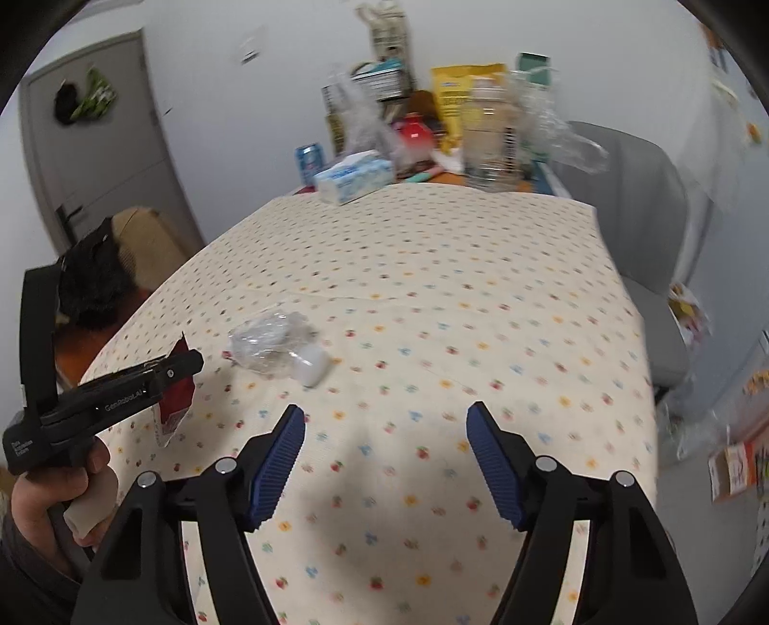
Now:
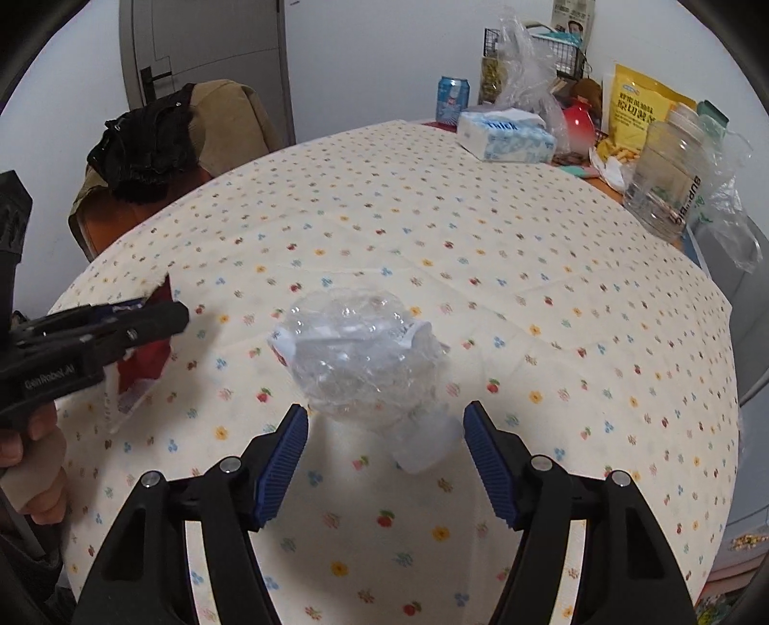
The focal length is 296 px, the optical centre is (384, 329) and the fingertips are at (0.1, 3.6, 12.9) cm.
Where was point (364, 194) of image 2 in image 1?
[259, 264]
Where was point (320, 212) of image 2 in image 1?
[234, 286]
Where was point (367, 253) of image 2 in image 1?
[267, 298]
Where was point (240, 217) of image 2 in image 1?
[185, 308]
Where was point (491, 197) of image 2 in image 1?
[344, 230]
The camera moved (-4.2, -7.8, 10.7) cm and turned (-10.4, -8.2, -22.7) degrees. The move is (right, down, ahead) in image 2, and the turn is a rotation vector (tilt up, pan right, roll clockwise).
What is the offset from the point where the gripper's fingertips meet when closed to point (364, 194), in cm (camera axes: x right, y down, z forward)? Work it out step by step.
Same point in image 1: (259, 264)
Lens distortion: too large to triangulate
Depth ~ 27.6 cm
Right of the camera ~ -2.1 cm
Down from the camera ~ -13.7 cm
From the fingertips = (right, down, depth) - fingertips = (-2.1, -13.7, 27.6) - (0.1, 3.6, 12.9) = (-2.2, -17.3, 14.7) cm
If I closed now, would that point be between the fingertips? no
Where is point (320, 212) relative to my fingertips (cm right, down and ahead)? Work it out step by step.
Same point in image 1: (234, 286)
Lens distortion: too large to triangulate
Depth ~ 25.4 cm
Right of the camera ~ -5.9 cm
Down from the camera ~ -10.9 cm
From the fingertips = (right, down, depth) - fingertips = (-5.9, -10.9, 25.4) - (0.1, 3.6, 12.9) = (-6.0, -14.5, 12.5) cm
If I closed now, would that point be between the fingertips? no
